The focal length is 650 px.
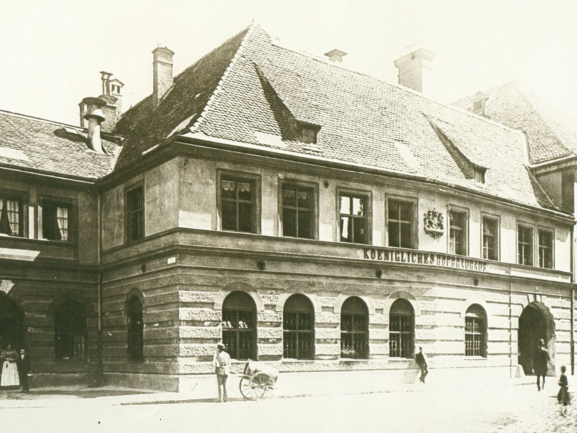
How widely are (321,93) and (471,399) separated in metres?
12.4

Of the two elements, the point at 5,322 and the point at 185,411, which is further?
the point at 5,322

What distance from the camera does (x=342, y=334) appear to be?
70.7 ft

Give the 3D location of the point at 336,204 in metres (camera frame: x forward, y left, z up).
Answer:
(21.82, -1.60, 0.41)

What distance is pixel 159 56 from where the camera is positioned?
681 inches

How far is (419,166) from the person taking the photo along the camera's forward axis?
2460 centimetres

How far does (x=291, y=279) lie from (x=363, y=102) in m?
8.82

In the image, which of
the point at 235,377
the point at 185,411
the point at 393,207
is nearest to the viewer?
the point at 185,411

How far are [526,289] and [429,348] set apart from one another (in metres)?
6.88

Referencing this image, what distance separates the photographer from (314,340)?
68.2 feet

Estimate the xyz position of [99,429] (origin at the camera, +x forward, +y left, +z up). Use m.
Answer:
(12.59, 3.59, -4.08)

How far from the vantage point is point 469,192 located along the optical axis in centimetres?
2529

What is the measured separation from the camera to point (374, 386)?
21.5m

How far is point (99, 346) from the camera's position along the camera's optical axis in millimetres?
23398

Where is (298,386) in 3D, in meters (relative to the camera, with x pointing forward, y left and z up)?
(19.76, -0.30, -5.18)

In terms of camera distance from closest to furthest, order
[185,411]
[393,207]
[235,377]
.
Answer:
[185,411], [235,377], [393,207]

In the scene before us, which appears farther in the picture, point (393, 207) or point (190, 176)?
point (393, 207)

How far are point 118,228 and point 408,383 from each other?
11.4 m

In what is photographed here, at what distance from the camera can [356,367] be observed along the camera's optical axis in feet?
70.5

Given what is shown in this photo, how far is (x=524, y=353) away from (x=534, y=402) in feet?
38.0

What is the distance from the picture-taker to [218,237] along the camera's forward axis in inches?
772

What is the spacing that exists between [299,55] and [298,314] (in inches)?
417
